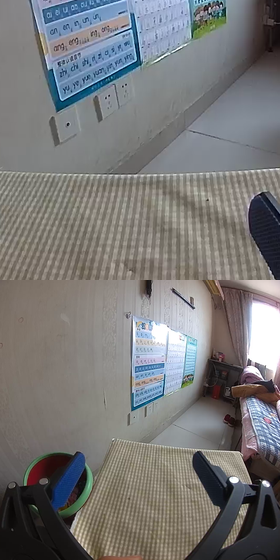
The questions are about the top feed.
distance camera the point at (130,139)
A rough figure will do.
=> Approximately 1192 mm
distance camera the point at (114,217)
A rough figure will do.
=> Approximately 438 mm
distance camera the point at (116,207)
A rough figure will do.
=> Approximately 457 mm
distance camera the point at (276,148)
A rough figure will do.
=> Approximately 1281 mm
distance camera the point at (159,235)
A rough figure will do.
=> Approximately 404 mm
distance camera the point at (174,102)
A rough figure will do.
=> Approximately 1386 mm
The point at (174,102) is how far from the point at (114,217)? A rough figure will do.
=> Approximately 1003 mm
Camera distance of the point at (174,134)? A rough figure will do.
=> Approximately 1429 mm
